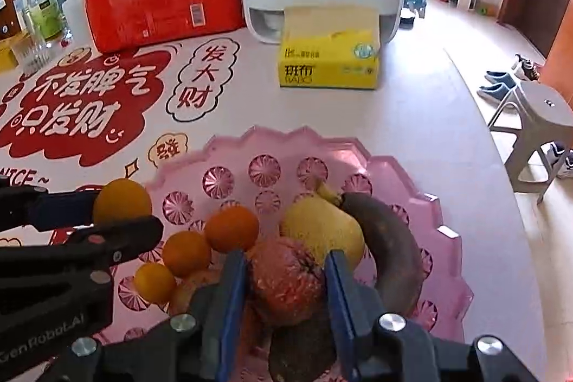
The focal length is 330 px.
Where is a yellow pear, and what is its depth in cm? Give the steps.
Position in the image: (312, 221)
Opposite edges: (288, 209), (361, 258)
Size in pixels = sqrt((361 - 288)^2 + (258 - 209)^2) = 88 px
Physical size: about 6.5 cm
Distance from the camera = focal length * physical size / size in pixels = 330 * 6.5 / 88 = 24.4 cm
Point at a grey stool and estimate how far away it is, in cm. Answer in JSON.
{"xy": [547, 119], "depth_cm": 89.3}
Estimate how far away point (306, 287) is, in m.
0.11
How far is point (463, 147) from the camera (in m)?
0.38
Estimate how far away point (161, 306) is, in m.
0.23
